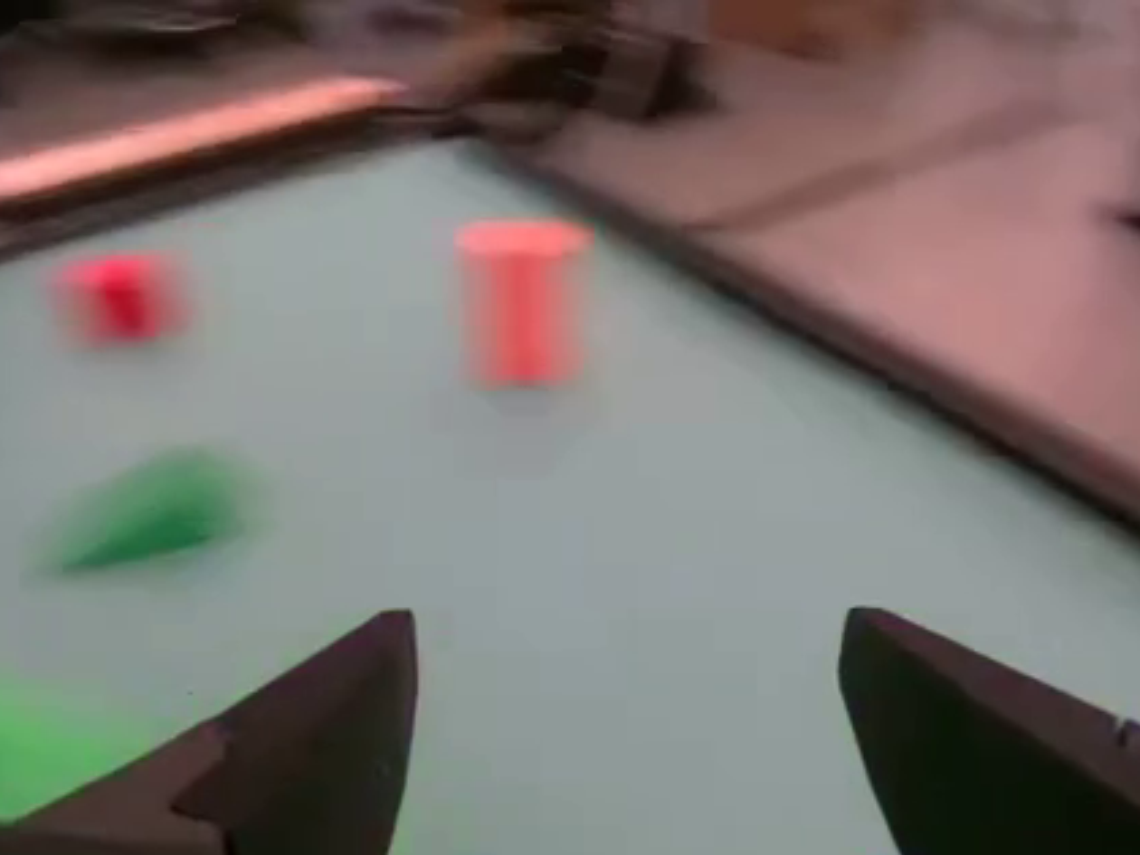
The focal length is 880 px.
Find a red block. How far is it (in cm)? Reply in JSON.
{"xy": [120, 286], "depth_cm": 37.5}
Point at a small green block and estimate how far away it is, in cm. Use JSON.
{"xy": [164, 511], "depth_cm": 28.8}
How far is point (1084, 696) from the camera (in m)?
0.24
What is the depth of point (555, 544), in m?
0.29
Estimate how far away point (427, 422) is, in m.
0.34
